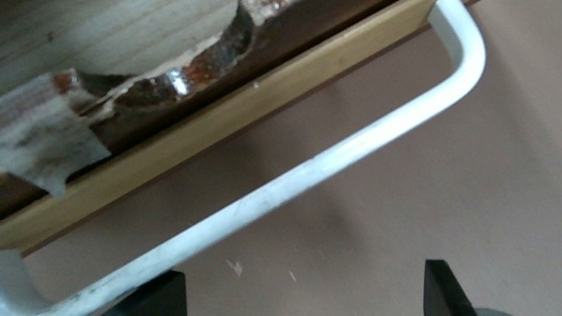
Q: Fingertips to the white U-shaped bar handle, what's the distance? Use a full sentence.
A: The gap between the jaw tips and the white U-shaped bar handle is about 0.093 metres.
